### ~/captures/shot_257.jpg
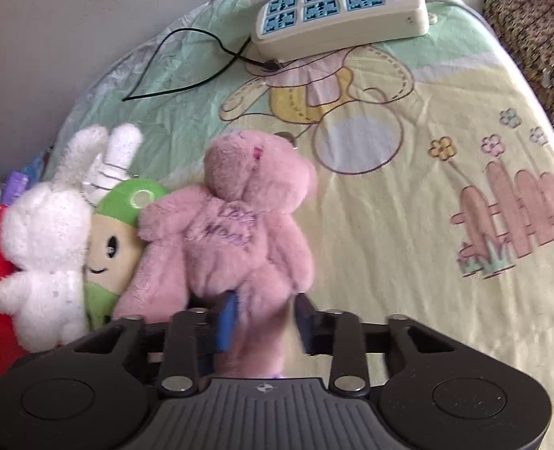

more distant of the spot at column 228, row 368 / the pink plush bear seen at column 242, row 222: the pink plush bear seen at column 242, row 222
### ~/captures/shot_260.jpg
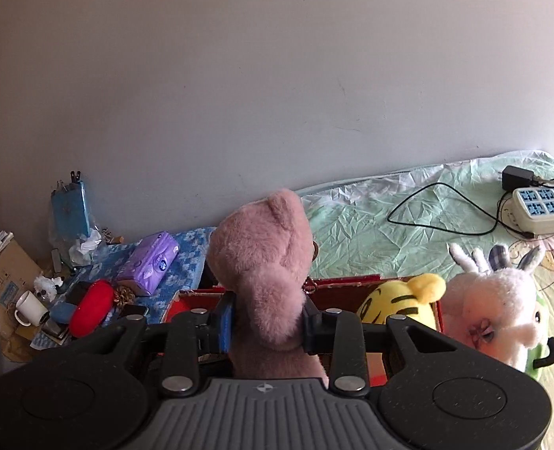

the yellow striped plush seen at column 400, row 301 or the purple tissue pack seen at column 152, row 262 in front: the yellow striped plush
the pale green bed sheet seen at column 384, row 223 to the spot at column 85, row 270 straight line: 89 centimetres
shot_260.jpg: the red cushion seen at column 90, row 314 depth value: 53 centimetres
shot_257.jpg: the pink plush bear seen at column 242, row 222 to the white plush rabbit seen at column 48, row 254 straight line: 13 centimetres
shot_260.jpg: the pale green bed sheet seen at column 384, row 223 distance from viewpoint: 51 centimetres
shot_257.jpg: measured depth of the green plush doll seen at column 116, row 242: 16 centimetres
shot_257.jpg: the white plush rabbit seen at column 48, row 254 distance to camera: 14 centimetres
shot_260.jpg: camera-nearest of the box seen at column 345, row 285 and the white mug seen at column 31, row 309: the box
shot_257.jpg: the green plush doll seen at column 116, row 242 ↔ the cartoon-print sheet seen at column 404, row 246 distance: 17 centimetres
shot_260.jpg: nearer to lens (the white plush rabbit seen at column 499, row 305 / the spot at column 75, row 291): the white plush rabbit seen at column 499, row 305
